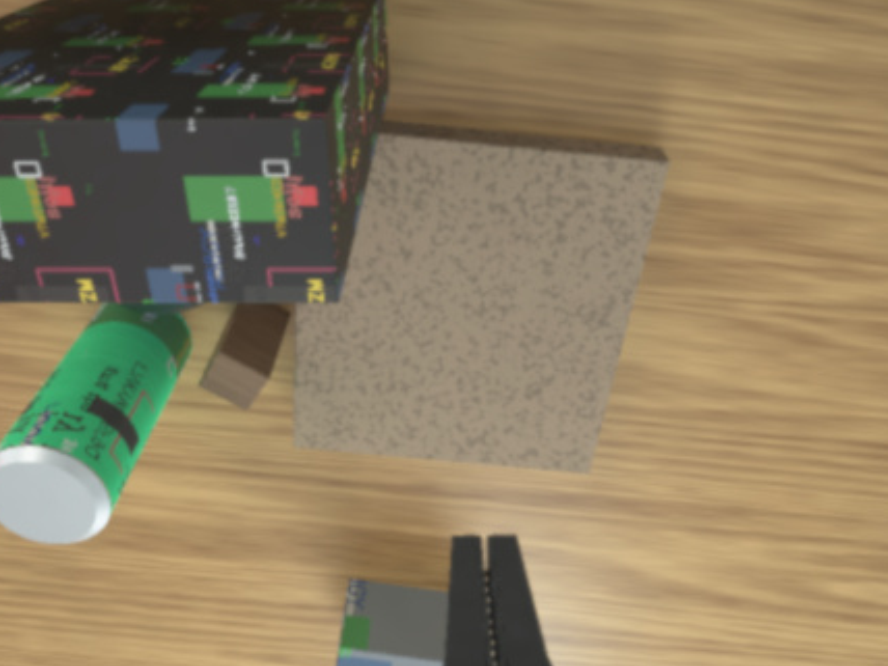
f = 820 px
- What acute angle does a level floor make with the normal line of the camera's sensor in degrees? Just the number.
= 58
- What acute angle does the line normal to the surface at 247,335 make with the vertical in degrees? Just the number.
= 90
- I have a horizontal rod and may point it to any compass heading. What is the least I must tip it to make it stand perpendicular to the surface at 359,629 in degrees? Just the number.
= 0
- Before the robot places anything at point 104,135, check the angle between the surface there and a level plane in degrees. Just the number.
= 0
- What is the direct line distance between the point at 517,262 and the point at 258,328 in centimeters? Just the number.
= 13
